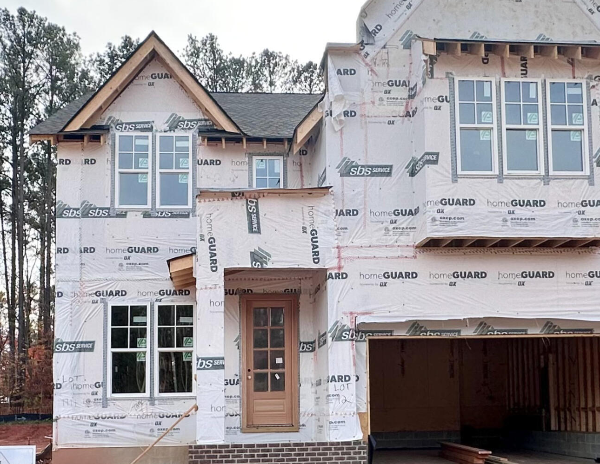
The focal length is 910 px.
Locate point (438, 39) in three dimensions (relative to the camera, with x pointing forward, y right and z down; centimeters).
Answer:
(1475, 228, -317)

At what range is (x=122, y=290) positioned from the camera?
57.2 ft

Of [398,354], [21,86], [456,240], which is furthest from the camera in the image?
[21,86]

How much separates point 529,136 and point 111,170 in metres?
7.96

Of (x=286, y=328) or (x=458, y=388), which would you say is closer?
(x=286, y=328)

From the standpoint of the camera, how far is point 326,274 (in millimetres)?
15039

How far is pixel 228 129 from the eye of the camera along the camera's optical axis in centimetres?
1774

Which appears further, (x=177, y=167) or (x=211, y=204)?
(x=177, y=167)

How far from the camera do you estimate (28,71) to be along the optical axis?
3554 cm

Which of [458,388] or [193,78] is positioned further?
[458,388]

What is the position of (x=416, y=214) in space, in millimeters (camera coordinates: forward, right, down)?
(14869, 1926, -284)

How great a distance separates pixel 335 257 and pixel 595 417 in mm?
6715

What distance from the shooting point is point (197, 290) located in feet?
49.5

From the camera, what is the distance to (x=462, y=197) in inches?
565

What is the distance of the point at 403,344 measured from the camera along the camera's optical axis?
76.8 ft

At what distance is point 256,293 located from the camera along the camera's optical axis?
16.8 m

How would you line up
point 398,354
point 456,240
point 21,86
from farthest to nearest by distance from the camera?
point 21,86 > point 398,354 > point 456,240

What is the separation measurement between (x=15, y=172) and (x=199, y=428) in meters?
23.2

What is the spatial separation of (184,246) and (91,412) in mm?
3444

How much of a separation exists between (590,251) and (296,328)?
5490 millimetres

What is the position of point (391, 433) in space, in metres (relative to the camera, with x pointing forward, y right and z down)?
(23.02, 2.36, 5.11)

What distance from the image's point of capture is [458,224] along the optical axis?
14268mm

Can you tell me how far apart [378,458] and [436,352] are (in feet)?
15.1
